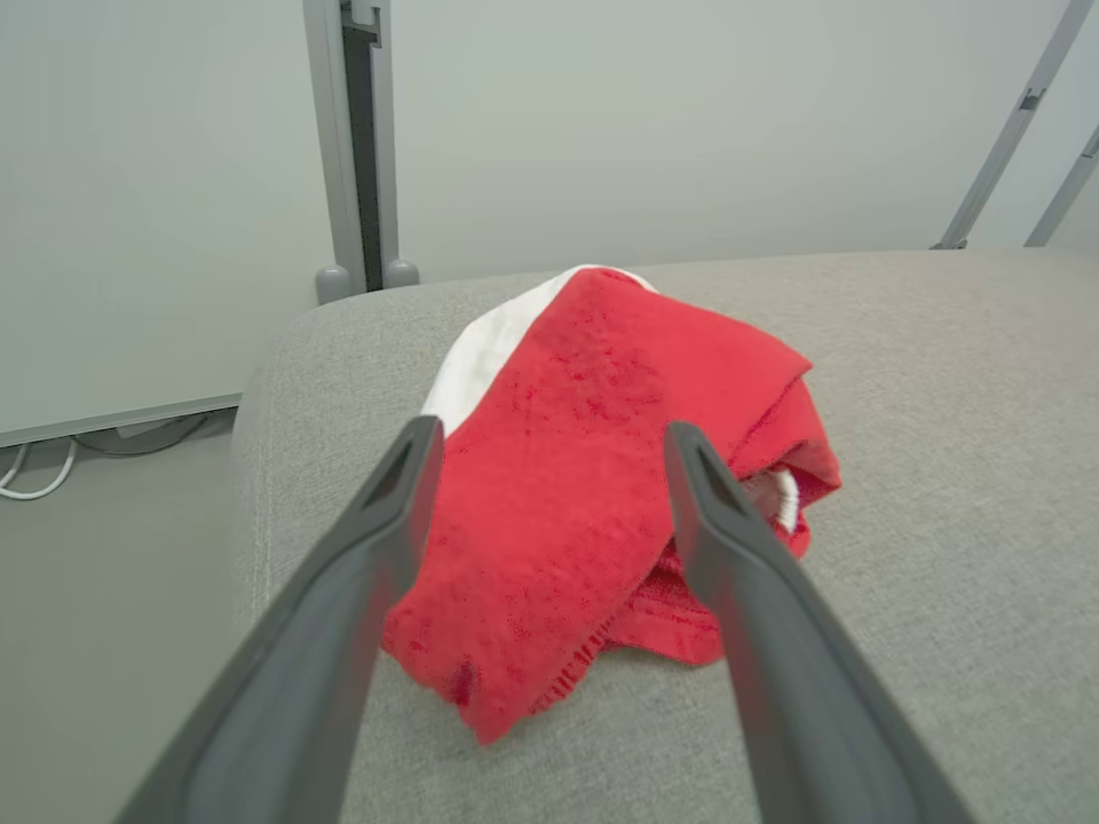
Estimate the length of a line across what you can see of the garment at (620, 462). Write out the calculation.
Actual span ≈ 14.7 cm
Edge pixels: (478, 739), (700, 309)
Apparent span = sqrt((700 - 478)^2 + (739 - 309)^2) = 484 px
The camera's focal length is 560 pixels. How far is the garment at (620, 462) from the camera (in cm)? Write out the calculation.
Depth = focal length * actual span / apparent span = 560 * 14.7 / 484 = 17.0 cm
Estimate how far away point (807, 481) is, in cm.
20.0
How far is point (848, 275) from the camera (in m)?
0.498
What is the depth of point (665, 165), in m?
0.737
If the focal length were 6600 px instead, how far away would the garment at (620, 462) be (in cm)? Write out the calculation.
Depth = focal length * actual span / apparent span = 6600 * 14.7 / 484 = 200.5 cm
